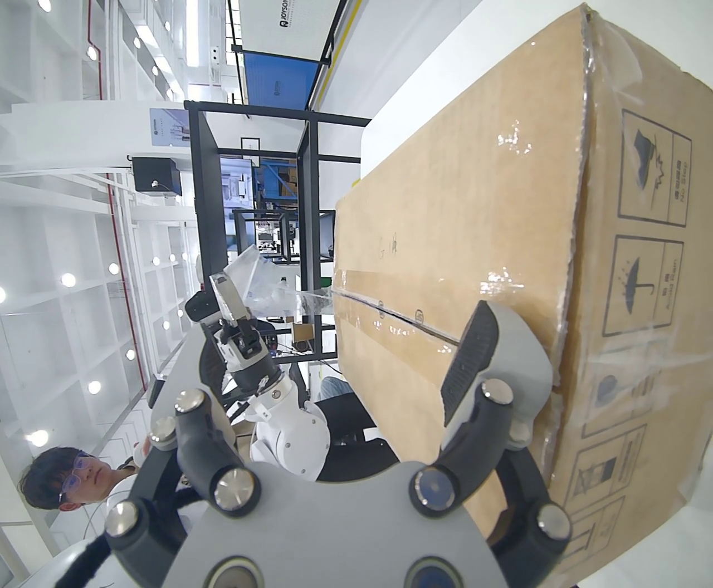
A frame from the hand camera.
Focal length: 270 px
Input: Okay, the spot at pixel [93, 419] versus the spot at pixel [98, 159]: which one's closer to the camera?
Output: spot at pixel [98, 159]
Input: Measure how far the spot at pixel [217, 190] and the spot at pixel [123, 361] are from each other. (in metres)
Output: 4.82
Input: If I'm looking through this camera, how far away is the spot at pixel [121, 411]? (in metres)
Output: 4.13
